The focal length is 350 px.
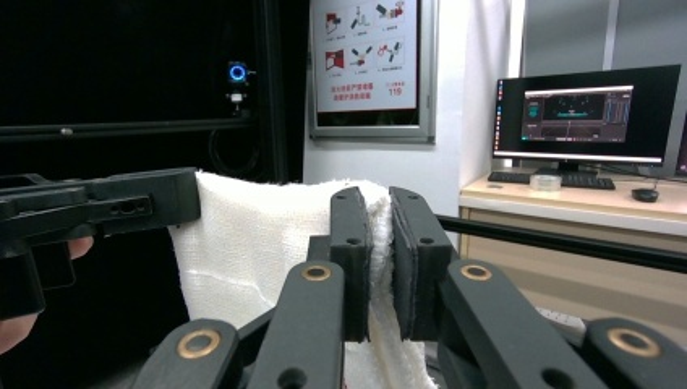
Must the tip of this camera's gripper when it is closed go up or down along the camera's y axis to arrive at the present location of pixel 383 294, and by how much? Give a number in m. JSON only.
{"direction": "down", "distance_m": 0.019}

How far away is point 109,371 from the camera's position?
4.429 ft

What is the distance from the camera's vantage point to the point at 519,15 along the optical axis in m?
1.630

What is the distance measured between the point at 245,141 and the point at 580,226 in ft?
4.228

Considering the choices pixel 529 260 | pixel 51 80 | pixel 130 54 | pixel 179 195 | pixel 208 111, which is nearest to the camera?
pixel 179 195

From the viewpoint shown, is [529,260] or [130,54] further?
[529,260]

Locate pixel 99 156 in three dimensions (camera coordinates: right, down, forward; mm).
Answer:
(-764, -123, 1100)

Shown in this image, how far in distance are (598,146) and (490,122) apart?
41.7 cm

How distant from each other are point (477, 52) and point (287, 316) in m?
1.475

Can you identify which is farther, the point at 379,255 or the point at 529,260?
the point at 529,260

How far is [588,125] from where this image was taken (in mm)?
1367

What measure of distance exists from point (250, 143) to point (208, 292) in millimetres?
1439

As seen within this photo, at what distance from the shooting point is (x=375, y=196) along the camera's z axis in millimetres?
114

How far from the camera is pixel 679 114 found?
120.5cm

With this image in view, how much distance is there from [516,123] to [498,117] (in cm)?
8.3

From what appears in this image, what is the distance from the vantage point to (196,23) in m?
1.298

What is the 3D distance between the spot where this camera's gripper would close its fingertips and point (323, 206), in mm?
20

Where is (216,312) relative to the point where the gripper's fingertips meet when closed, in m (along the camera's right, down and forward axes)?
(-0.069, 0.047, 0.054)

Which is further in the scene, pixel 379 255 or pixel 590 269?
pixel 590 269

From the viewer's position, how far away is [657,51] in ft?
4.472

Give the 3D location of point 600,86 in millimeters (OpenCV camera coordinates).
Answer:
(982, -413, 1325)

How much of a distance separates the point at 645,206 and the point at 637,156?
0.363m

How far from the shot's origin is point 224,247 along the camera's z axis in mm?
159

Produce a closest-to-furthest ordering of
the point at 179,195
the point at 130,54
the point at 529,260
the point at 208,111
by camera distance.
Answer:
1. the point at 179,195
2. the point at 130,54
3. the point at 529,260
4. the point at 208,111

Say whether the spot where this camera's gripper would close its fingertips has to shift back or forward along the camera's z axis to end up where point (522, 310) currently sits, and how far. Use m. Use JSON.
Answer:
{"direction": "back", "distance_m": 0.052}

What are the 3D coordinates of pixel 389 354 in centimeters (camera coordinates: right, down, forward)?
(1.4, 4.7, 10.3)

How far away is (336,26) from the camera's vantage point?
1503 millimetres
